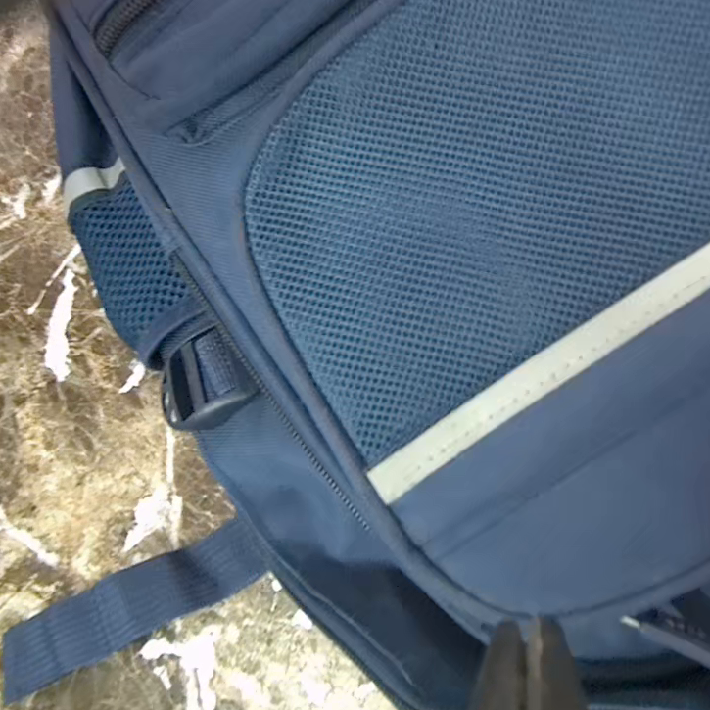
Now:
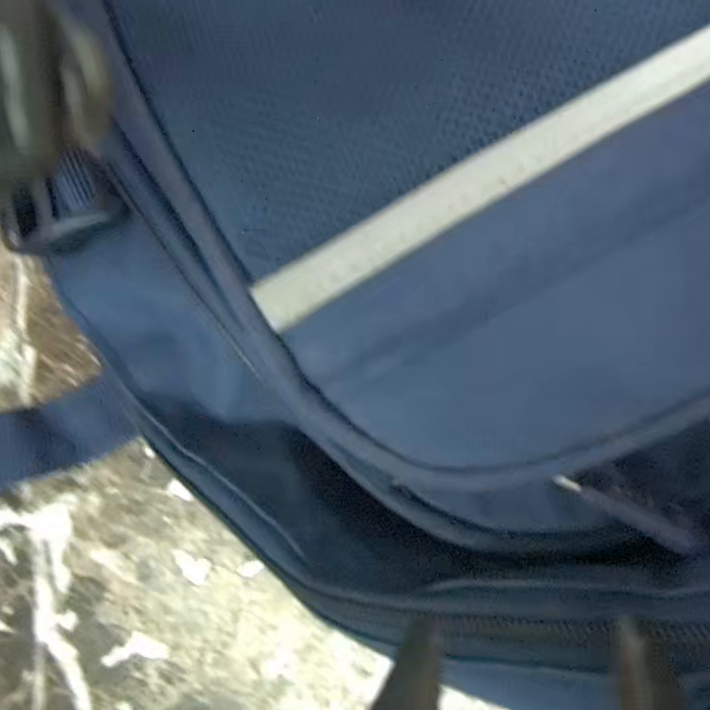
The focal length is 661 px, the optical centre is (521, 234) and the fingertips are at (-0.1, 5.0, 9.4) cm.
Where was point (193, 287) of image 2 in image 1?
[318, 462]
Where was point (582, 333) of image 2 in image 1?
[627, 493]
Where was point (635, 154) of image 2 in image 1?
[656, 350]
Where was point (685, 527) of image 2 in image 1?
out of view
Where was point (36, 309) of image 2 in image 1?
[182, 464]
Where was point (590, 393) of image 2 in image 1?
[635, 547]
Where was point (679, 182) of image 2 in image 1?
[694, 370]
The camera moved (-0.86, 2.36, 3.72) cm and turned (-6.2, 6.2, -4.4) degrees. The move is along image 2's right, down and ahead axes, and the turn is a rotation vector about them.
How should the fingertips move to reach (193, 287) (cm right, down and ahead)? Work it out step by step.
In image 1: (318, 462)
Lens distortion: small, but non-square pixels can throw off triangulation
Depth by eye ≈ 13.6 cm
Right of the camera = (x - centre x) · depth / focal length = (193 - 521) · 13.6 / 661 = -6.7 cm
Down from the camera = (y - centre y) · depth / focal length = (287 - 234) · 13.6 / 661 = 1.1 cm
From the fingertips = (right, down, depth) - fingertips = (-6.7, 1.1, 13.6) - (-0.1, 5.0, 9.4) = (-6.6, -3.9, 4.2) cm
Between the fingers? no
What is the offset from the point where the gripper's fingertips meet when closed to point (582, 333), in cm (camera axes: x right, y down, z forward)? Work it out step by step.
In image 1: (627, 493)
Lens distortion: small, but non-square pixels can throw off triangulation
Depth by eye ≈ 12.2 cm
Right of the camera = (x - centre x) · depth / focal length = (582 - 521) · 12.2 / 661 = 1.1 cm
Down from the camera = (y - centre y) · depth / focal length = (333 - 234) · 12.2 / 661 = 1.8 cm
From the fingertips = (right, down, depth) - fingertips = (1.1, 1.8, 12.2) - (-0.1, 5.0, 9.4) = (1.2, -3.2, 2.8) cm
Between the fingers? no
